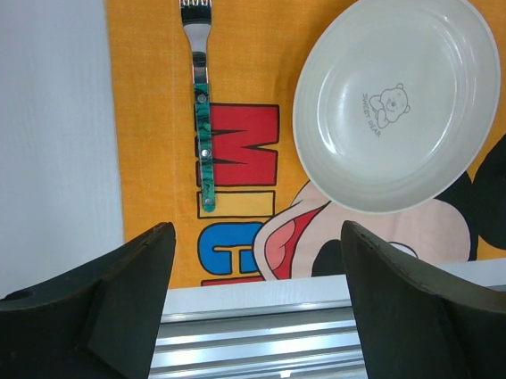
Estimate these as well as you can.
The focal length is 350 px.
* **measured fingertip distance to the large black ear at [501, 204] (centimetres):** 37.4
* **measured fingertip distance to the fork (centimetres):** 19.9
* **measured fingertip distance to the white plate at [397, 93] (centimetres):** 24.0
